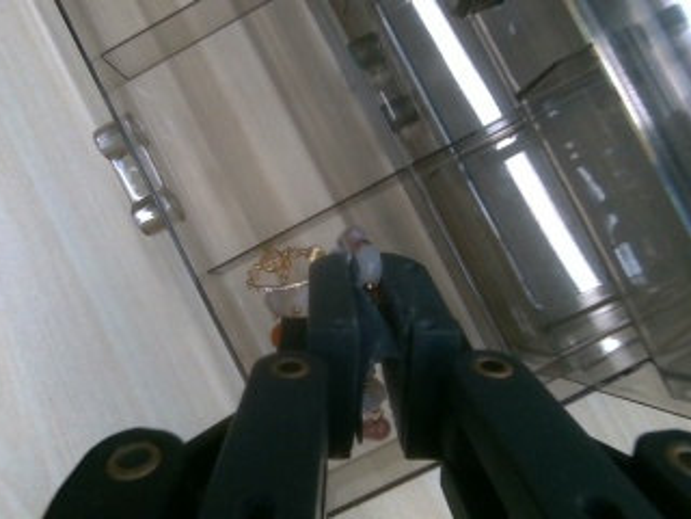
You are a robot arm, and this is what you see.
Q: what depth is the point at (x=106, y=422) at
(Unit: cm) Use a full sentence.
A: From the lens, the point at (x=106, y=422) is about 17 cm away.
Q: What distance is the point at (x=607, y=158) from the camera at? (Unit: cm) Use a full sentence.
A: The point at (x=607, y=158) appears at a camera distance of 10 cm.
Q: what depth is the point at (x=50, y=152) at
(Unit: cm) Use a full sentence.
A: Relative to the camera, the point at (x=50, y=152) sits at a depth of 17 cm.
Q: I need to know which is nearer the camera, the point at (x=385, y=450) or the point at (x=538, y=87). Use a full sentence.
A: Of the point at (x=385, y=450) and the point at (x=538, y=87), the shallower in depth is the point at (x=538, y=87).
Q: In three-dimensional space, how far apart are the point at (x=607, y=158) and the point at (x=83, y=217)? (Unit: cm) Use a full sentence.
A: The direct distance between the point at (x=607, y=158) and the point at (x=83, y=217) works out to 17 cm.
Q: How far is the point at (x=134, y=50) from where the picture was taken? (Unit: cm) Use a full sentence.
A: The point at (x=134, y=50) is at a depth of 18 cm.
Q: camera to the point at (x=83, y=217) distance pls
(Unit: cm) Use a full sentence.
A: The camera sees the point at (x=83, y=217) at a depth of 17 cm.
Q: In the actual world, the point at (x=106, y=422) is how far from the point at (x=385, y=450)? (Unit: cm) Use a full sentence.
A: The distance separating the point at (x=106, y=422) and the point at (x=385, y=450) is roughly 10 cm.
